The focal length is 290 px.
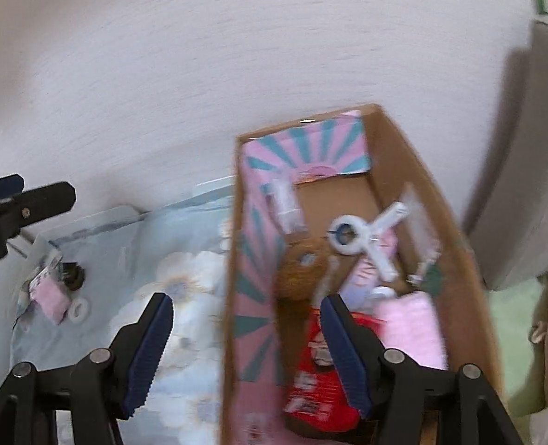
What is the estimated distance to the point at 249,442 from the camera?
14.8cm

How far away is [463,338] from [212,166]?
1.007 feet

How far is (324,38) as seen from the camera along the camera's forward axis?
0.721 feet

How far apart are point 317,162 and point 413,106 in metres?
0.132

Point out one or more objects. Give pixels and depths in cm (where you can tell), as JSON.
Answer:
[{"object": "red snack box", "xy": [315, 379], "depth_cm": 17.8}, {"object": "cardboard box", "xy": [450, 234], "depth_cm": 17.3}, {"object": "white clip", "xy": [365, 234], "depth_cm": 26.3}, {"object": "white ring", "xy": [80, 310]}, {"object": "brown round plush", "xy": [299, 274], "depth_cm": 25.6}, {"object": "floral mat", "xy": [179, 327]}]

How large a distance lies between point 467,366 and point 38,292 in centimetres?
50.6

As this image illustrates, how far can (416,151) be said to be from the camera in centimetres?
32.3

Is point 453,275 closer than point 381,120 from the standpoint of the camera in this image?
Yes

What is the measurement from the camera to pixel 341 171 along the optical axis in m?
0.333

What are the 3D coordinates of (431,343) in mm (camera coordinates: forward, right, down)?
(172, 116, 86)

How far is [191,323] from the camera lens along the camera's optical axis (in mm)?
290

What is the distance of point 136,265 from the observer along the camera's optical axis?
36.1 cm

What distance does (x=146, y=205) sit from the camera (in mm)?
378

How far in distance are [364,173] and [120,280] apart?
353 mm

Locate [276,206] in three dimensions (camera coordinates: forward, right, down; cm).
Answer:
(30.4, 0.3, -1.6)

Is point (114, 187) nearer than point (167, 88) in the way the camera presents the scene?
No

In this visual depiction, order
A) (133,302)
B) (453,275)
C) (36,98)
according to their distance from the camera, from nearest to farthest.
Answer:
(453,275)
(36,98)
(133,302)

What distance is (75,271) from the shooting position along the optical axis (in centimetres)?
36.2
